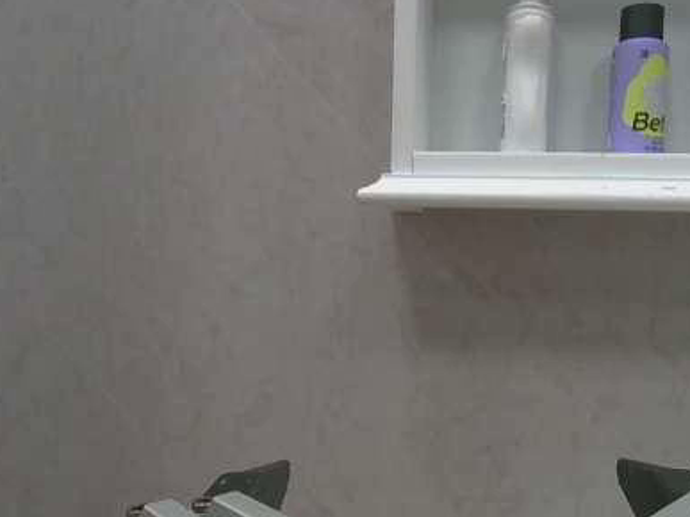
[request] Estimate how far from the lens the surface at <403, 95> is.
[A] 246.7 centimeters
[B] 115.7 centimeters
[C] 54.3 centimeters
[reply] [C]
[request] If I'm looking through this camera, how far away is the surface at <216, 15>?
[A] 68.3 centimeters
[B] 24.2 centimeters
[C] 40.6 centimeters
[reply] [A]
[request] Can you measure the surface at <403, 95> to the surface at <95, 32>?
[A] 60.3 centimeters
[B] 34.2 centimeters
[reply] [B]
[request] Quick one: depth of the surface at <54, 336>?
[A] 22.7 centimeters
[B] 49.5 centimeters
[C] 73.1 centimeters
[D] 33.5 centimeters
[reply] [C]
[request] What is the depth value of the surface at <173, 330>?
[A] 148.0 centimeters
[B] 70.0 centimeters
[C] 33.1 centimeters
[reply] [B]
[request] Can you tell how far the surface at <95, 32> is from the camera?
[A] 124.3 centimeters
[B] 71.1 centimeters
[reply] [B]
